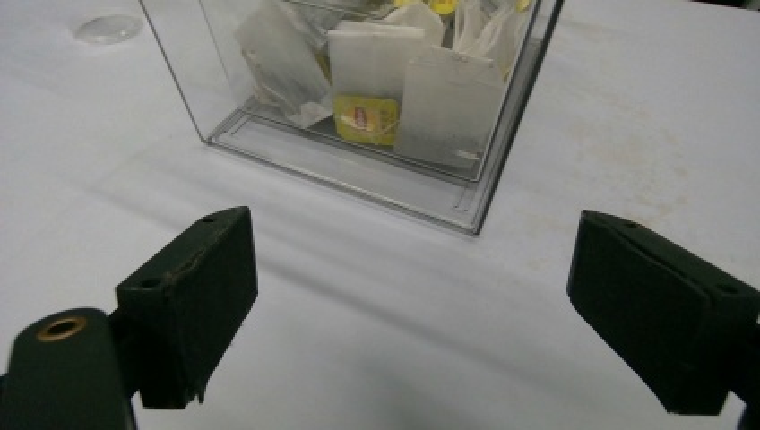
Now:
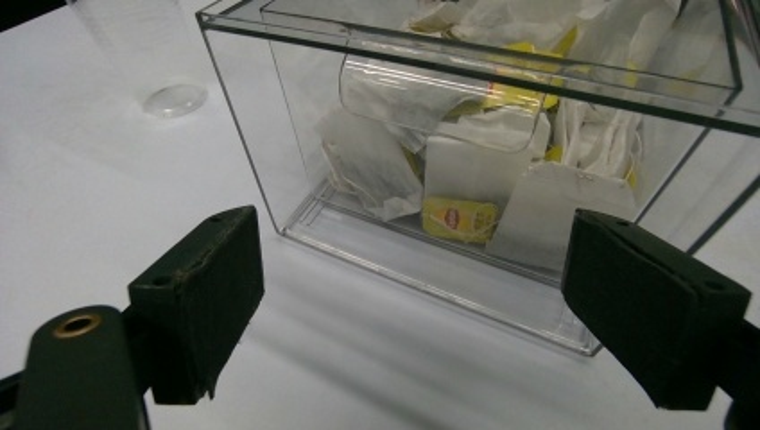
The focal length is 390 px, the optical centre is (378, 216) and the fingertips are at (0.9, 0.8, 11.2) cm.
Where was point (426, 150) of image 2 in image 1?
[329, 45]
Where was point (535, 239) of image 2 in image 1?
[429, 130]
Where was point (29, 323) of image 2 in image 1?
out of view
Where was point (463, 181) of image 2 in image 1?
[365, 77]
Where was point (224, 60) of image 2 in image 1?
out of view
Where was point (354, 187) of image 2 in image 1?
[274, 95]
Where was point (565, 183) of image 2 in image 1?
[445, 67]
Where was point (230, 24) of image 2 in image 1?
out of view
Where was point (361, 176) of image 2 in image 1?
[279, 83]
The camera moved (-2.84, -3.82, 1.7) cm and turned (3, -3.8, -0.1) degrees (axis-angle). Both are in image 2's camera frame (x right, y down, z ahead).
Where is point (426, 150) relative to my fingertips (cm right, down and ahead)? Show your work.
In image 1: (329, 45)
Lens distortion: small
Without the rotation = (329, 45) rotated by (-3, 3.8, 0.1) degrees = (356, 70)
Disparity in y = 70 - 150 = -80 px
Pixels from centre = 70 - 216 = -146 px
Depth = (focal length × move down - pixels from centre × move ahead) / disparity = (390 × (-3.82) - (-146) × 1.7) / (-80) = (-1489.8 - (-248.2)) / (-80) = -1241.6 / (-80) = 15.5 cm
Right of the camera = (x - centre x) × depth / focal length = (426 - 378) × 15.5 / 390 = 1.9 cm
Down from the camera = (y - centre y) × depth / focal length = (150 - 216) × 15.5 / 390 = -2.6 cm
Offset = (right, down, depth) - fingertips = (1.9, -2.6, 15.5) - (0.9, 0.8, 11.2) = (1.0, -3.4, 4.3) cm
Between the fingers? no
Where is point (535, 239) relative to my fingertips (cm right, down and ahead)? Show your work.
In image 1: (429, 130)
Lens distortion: small
Without the rotation = (429, 130) rotated by (-3, 3.8, 0.1) degrees = (455, 150)
Disparity in y = 150 - 239 = -89 px
Pixels from centre = 150 - 216 = -66 px
Depth = (focal length × move down - pixels from centre × move ahead) / disparity = (390 × (-3.82) - (-66) × 1.7) / (-89) = (-1489.8 - (-112.2)) / (-89) = -1377.6 / (-89) = 15.5 cm
Right of the camera = (x - centre x) × depth / focal length = (535 - 378) × 15.5 / 390 = 6.2 cm
Down from the camera = (y - centre y) × depth / focal length = (239 - 216) × 15.5 / 390 = 0.9 cm
Offset = (right, down, depth) - fingertips = (6.2, 0.9, 15.5) - (0.9, 0.8, 11.2) = (5.3, 0.1, 4.3) cm
Between the fingers? no
